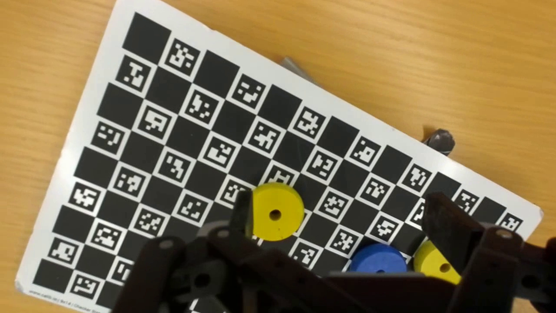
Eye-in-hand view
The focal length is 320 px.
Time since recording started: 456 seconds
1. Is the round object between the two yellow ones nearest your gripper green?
No, it's blue.
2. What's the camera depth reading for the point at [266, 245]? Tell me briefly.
About 209 mm from the camera.
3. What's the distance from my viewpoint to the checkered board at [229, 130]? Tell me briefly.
Close to 188 mm.
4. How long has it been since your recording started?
456 seconds
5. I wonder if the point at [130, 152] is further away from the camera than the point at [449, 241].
Yep
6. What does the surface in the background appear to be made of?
It appears to be made of light brown wood or a wood-look material.
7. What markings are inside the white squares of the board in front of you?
They contain small black-and-white, blocky coded markers.
